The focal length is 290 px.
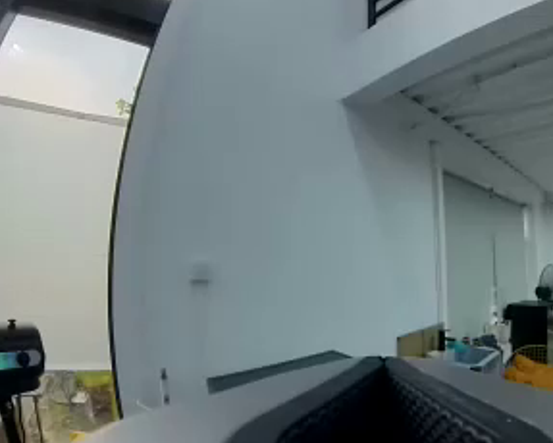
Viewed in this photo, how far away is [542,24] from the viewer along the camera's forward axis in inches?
29.49

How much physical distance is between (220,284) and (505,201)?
3.741 meters

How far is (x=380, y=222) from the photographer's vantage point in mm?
1789

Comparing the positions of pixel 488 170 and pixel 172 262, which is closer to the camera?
pixel 172 262

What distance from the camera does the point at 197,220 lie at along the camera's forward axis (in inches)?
52.15

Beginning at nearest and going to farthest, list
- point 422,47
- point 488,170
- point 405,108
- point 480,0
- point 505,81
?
point 480,0 < point 422,47 < point 505,81 < point 405,108 < point 488,170

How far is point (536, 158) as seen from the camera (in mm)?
2315

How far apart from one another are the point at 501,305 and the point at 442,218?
2.001 meters

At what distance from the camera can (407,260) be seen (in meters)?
1.879

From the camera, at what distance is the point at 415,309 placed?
1.883 metres

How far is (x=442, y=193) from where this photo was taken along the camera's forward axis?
82.55 inches

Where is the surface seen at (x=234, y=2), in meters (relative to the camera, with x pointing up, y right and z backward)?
(1.174, -0.311, -1.441)

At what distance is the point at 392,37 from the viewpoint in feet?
4.545

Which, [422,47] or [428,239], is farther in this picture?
[428,239]

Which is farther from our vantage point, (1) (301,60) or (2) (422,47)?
(1) (301,60)

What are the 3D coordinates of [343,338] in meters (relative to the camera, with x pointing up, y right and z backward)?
(-0.675, 0.354, -1.589)

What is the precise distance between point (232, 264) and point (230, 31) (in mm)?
1172

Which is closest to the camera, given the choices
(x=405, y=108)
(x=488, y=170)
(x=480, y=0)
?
(x=480, y=0)

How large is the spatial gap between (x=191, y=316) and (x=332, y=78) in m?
1.521

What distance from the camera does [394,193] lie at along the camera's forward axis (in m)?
1.869

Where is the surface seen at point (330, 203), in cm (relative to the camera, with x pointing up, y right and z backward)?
(10.3, 29.6, -162.8)

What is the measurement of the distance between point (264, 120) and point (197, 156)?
39.4cm

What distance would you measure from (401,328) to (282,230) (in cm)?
110.8
